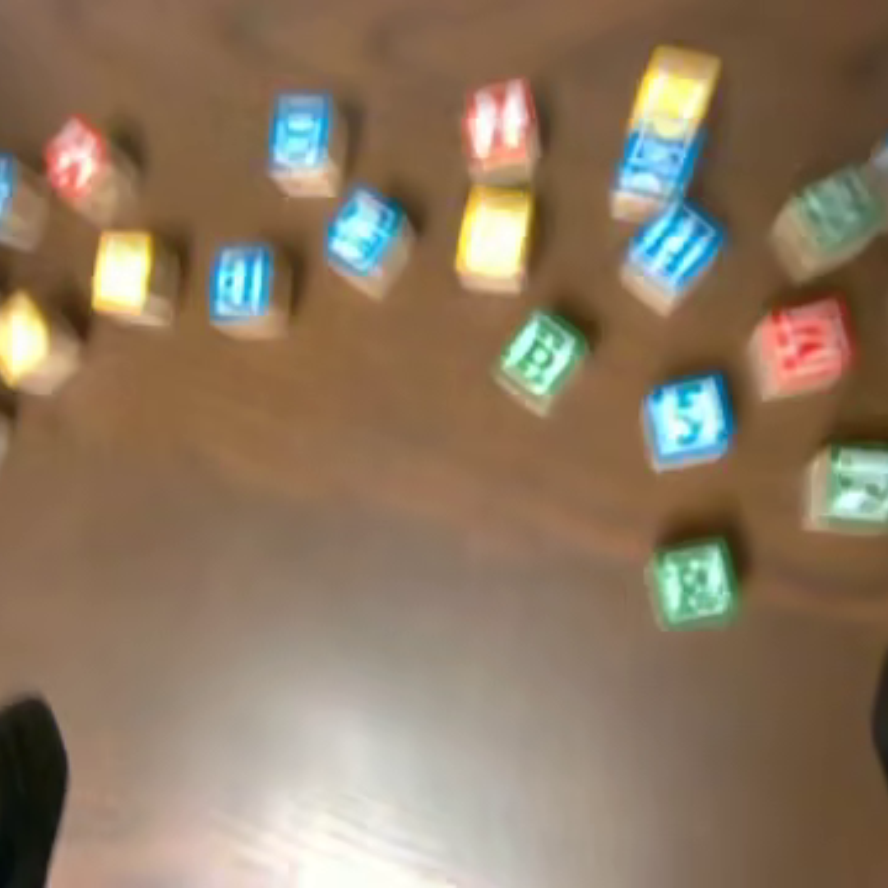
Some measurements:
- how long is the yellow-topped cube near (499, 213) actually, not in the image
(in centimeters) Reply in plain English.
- Probably 5 cm.
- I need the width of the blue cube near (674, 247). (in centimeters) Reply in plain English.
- Maybe 5 cm.
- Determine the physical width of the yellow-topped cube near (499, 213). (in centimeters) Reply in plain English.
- Close to 3 cm.
